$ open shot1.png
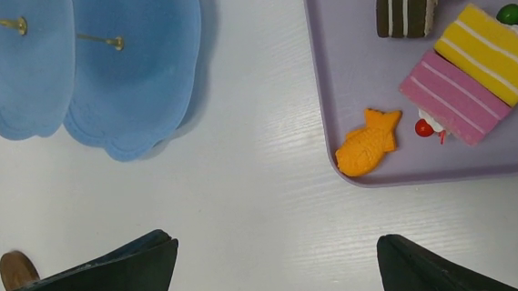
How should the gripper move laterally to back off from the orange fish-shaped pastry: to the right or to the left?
Left.
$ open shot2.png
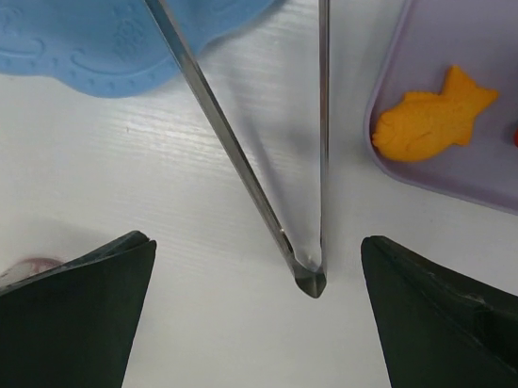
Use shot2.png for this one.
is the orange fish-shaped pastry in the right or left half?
Right.
